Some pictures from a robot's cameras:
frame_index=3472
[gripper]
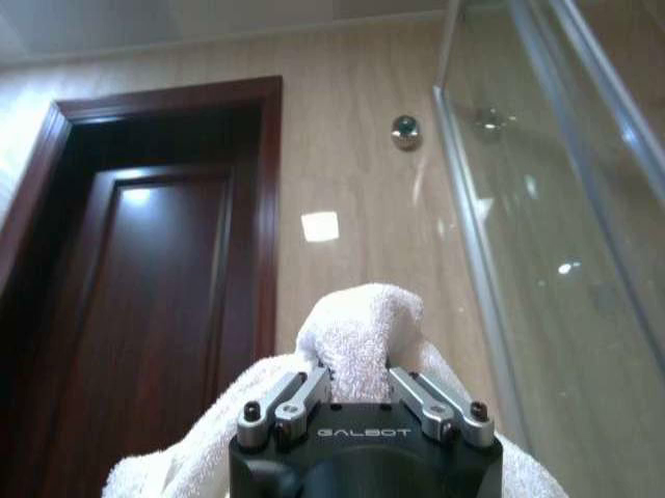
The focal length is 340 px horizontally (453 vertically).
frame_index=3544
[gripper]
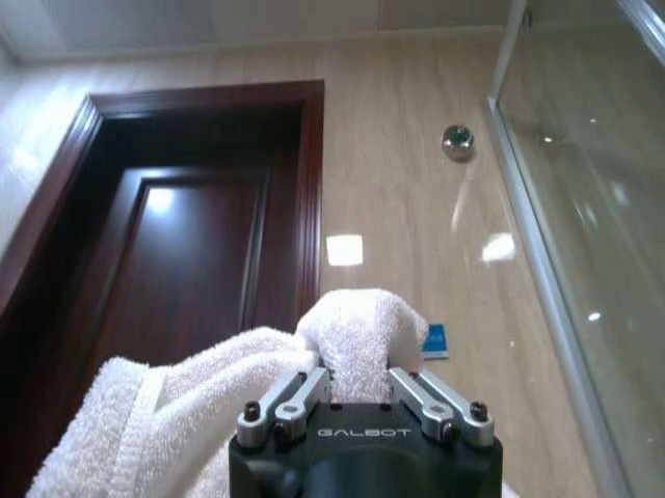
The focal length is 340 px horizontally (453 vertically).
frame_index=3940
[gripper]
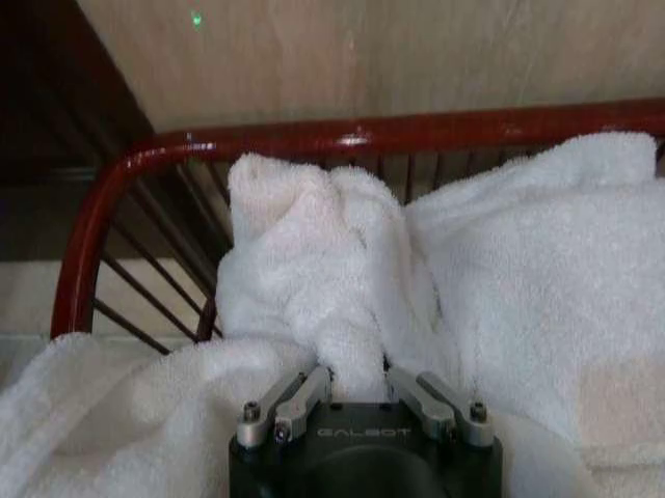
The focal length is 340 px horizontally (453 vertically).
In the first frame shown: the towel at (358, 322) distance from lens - 19.3 centimeters
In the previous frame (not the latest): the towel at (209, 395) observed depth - 18.0 centimeters
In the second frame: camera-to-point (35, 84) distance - 116.6 centimeters
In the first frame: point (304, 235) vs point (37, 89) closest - point (304, 235)
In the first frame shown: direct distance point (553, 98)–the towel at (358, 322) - 51.1 centimeters
